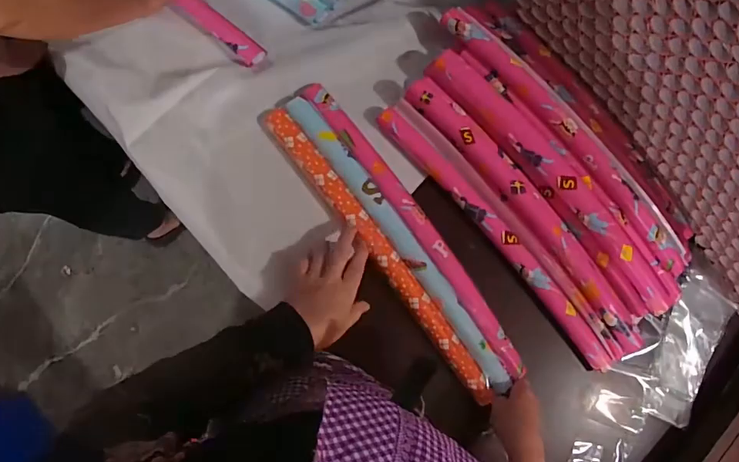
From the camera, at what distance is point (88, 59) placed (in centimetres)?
60.2

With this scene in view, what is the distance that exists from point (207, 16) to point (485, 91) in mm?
401

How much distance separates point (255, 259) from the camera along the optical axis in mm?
612

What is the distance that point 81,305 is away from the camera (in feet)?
4.307

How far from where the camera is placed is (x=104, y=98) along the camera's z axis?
0.610 meters

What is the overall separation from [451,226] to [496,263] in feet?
0.259

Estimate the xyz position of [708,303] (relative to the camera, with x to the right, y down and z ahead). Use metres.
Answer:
(0.558, 0.085, 0.623)

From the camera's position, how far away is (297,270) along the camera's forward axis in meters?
0.553

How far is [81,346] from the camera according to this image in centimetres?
130.3

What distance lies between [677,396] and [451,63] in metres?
0.617

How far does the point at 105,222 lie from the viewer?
3.169 ft

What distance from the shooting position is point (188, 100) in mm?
613

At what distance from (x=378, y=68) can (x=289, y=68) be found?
12.3cm

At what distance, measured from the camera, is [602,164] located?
57.9 centimetres

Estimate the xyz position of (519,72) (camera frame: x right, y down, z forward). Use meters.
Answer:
(0.200, -0.218, 0.589)

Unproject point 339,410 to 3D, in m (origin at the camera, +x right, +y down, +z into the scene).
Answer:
(-0.018, 0.112, 0.281)
